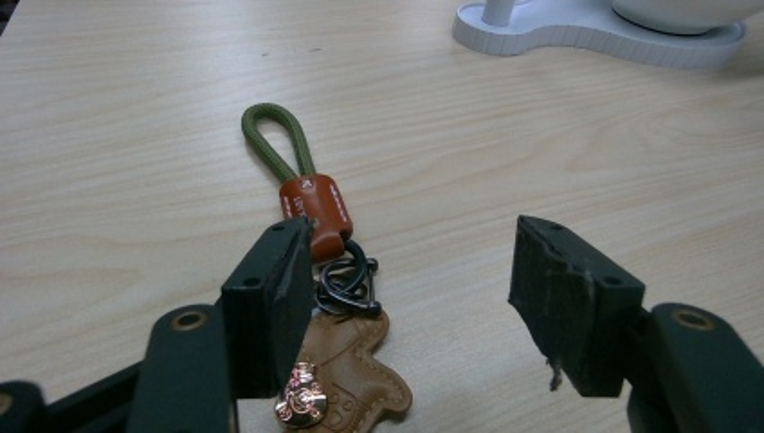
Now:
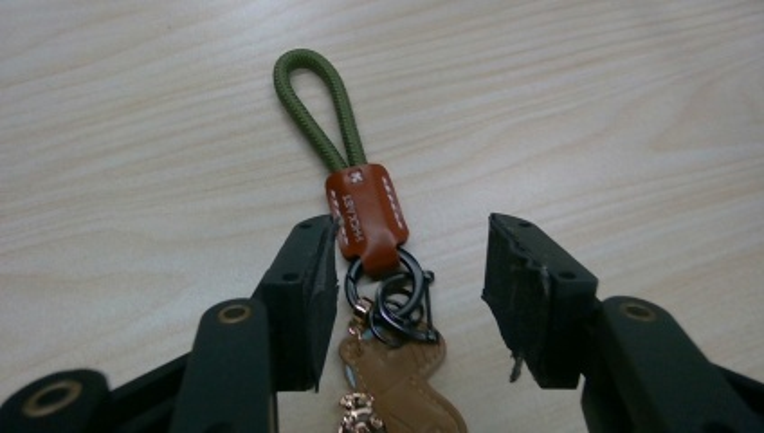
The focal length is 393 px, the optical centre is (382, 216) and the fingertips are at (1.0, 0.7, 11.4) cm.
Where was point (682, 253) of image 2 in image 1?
[607, 245]
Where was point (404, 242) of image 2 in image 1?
[349, 233]
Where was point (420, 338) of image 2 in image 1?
[363, 312]
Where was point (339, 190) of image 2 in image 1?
[291, 194]
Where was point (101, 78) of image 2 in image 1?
[92, 127]
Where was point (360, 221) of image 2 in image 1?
[309, 216]
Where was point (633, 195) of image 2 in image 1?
[557, 203]
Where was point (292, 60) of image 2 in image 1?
[258, 110]
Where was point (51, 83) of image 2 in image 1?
[46, 131]
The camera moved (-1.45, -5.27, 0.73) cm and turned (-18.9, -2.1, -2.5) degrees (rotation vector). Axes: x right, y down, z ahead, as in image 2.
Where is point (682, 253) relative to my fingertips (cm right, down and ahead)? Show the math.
Same point in image 1: (607, 245)
Lens distortion: small
With the camera's turn undone = (607, 245) rotated by (18.9, 2.1, 2.5) degrees = (634, 123)
Parallax in y = 123 − 253 = -130 px
Pixels from centre = 123 − 216 = -93 px
Depth = (focal length × move down − pixels from centre × move ahead) / parallax = (393 × (-5.27) − (-93) × 0.73) / (-130) = (-2071.11 − (-67.89)) / (-130) = -2003.22 / (-130) = 15.4 cm
Right of the camera ≈ 11.9 cm
Down from the camera ≈ 1.5 cm
Offset = (right, down, depth) − fingertips = (11.9, 1.5, 15.4) − (1.0, 0.7, 11.4) = (10.9, 0.8, 4.0) cm
Would the fingertips close on that exact spot? no
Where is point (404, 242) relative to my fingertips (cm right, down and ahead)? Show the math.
Same point in image 1: (349, 233)
Lens distortion: small
With the camera's turn undone = (349, 233) rotated by (18.9, 2.1, 2.5) degrees = (365, 99)
Parallax in y = 99 − 242 = -143 px
Pixels from centre = 99 − 216 = -117 px
Depth = (focal length × move down − pixels from centre × move ahead) / parallax = (393 × (-5.27) − (-117) × 0.73) / (-143) = (-2071.11 − (-85.41)) / (-143) = -1985.7 / (-143) = 13.9 cm
Right of the camera = (x − centre x) × depth / focal length = (404 − 382) × 13.9 / 393 = 0.8 cm
Down from the camera = (y − centre y) × depth / focal length = (242 − 216) × 13.9 / 393 = 0.9 cm
Offset = (right, down, depth) − fingertips = (0.8, 0.9, 13.9) − (1.0, 0.7, 11.4) = (-0.2, 0.2, 2.5) cm
Would the fingertips close on that exact spot? no
